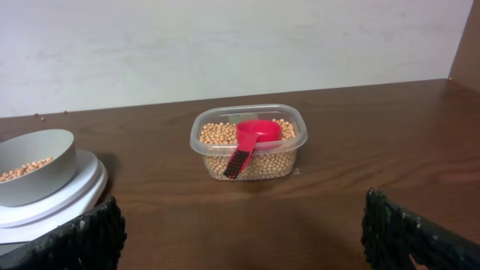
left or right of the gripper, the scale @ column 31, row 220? left
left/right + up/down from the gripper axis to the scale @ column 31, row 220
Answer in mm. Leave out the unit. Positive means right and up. (-239, -135)
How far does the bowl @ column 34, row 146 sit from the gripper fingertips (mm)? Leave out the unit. 387
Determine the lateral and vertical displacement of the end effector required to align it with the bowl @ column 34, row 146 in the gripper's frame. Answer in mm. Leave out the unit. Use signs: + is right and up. (-295, -90)
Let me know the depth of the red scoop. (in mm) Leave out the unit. 310
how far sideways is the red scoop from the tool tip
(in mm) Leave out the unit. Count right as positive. 13
